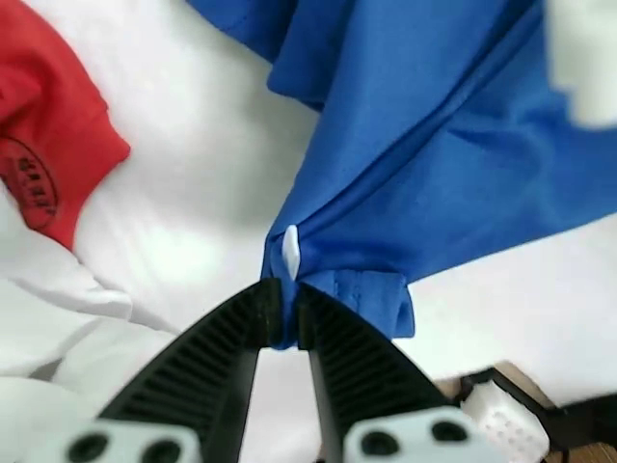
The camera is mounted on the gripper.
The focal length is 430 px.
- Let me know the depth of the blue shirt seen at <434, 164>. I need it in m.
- Approx. 0.142 metres.
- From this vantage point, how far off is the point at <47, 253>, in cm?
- Approx. 14.4 centimetres.
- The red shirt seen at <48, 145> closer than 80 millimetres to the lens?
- No.
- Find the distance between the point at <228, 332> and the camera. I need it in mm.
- Approx. 105 millimetres.
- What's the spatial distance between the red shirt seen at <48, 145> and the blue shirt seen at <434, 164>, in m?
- Approx. 0.121 metres.
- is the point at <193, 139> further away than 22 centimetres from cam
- No.
